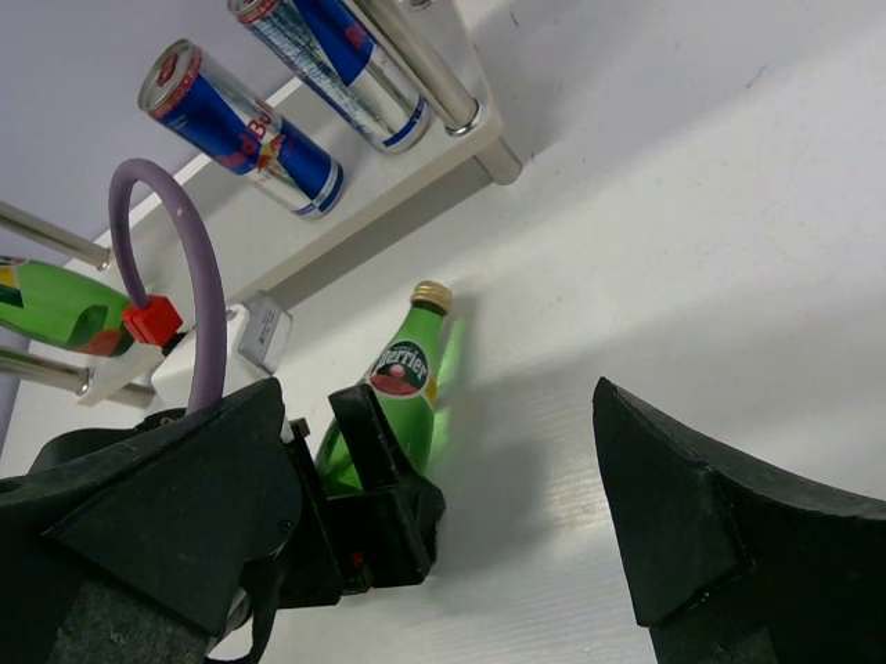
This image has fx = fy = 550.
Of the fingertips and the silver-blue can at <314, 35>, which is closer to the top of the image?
The silver-blue can at <314, 35> is closer to the top edge than the fingertips.
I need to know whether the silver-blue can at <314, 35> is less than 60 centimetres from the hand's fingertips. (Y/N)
Y
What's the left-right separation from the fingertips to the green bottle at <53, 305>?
Maybe 33.3 centimetres to the left.
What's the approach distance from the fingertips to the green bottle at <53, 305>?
22.0 centimetres forward.
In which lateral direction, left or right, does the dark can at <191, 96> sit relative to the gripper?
It's left for the dark can at <191, 96>.
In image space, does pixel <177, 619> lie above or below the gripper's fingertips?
Pixel <177, 619> appears below the gripper's fingertips in the shot.
